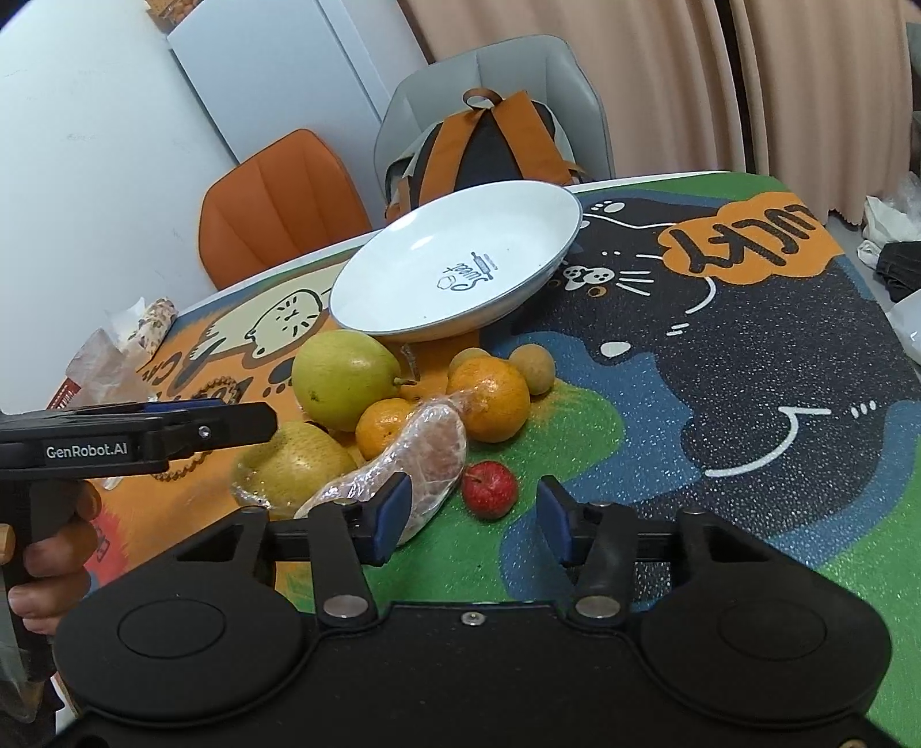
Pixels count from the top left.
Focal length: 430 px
**Does a 10 mm opening suffice to grasp the small red fruit across its width? True or false?**
False

